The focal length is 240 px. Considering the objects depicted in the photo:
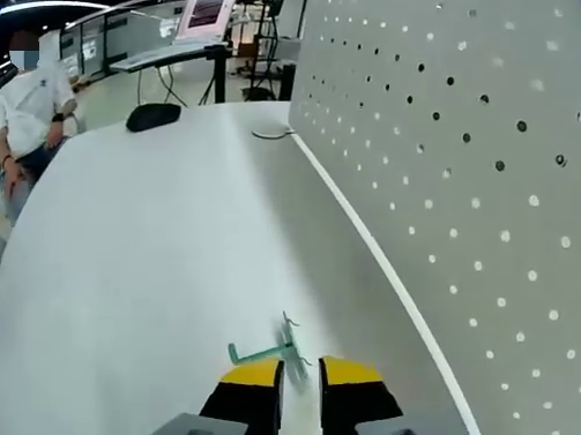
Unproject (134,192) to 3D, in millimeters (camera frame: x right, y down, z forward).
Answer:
(-168, -32, 226)

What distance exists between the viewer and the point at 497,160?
89 millimetres

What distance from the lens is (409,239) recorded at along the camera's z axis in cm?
16.1

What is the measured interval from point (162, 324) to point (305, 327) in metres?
0.10

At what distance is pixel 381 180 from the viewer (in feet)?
0.60

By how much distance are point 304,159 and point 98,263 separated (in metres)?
0.25

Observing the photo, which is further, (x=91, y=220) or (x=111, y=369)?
(x=91, y=220)

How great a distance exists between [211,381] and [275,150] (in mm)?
268

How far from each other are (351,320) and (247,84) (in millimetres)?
3817

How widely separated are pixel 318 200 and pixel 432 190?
12.6 cm

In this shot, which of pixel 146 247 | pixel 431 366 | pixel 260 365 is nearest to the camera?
pixel 260 365

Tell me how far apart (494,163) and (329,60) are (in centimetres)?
19.9

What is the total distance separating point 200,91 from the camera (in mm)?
2894

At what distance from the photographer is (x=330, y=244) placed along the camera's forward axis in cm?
20.5

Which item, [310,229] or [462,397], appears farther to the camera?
[310,229]

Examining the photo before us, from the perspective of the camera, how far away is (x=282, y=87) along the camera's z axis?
2408mm

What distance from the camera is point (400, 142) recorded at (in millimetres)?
157

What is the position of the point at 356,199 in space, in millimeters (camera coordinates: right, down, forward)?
(61, -18, 221)

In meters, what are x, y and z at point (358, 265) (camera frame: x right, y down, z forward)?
(0.056, 0.039, 0.191)

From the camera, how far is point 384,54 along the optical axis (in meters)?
0.15

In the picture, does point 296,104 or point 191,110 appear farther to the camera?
point 191,110

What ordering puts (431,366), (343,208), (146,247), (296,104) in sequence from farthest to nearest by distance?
(296,104) → (343,208) → (146,247) → (431,366)

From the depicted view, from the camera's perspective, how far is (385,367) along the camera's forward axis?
131 millimetres
